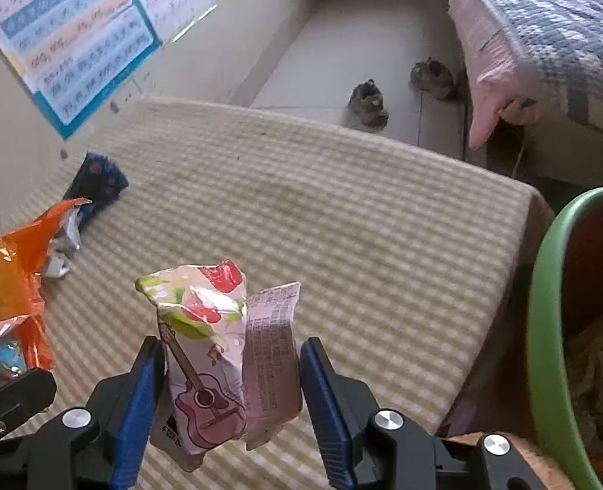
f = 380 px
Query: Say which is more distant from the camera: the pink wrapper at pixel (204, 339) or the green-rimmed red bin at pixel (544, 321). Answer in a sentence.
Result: That's the green-rimmed red bin.
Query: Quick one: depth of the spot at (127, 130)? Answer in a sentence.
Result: It's roughly 46 cm from the lens.
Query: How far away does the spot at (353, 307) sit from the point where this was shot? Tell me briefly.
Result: 24 cm or so.
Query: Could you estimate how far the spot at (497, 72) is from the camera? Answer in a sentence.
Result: Its depth is about 34 cm.
